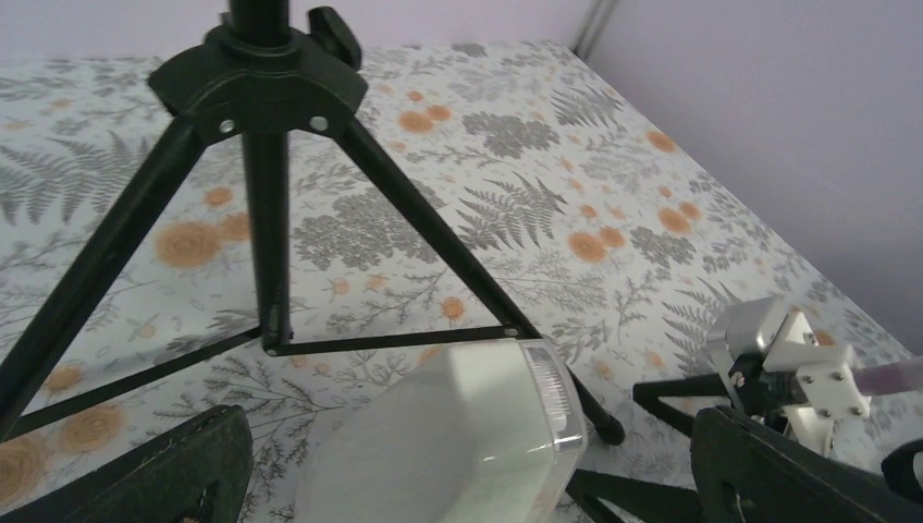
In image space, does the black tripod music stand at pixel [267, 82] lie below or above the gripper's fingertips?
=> above
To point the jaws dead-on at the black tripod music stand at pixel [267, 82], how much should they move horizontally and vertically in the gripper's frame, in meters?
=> 0.067 to the left and 0.059 up
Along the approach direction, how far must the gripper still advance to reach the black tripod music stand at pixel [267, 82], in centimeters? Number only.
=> 9.1
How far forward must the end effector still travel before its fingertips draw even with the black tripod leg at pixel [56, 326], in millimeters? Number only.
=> 57
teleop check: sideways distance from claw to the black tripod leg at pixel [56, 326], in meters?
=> 0.137 to the left
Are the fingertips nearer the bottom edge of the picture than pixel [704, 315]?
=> yes
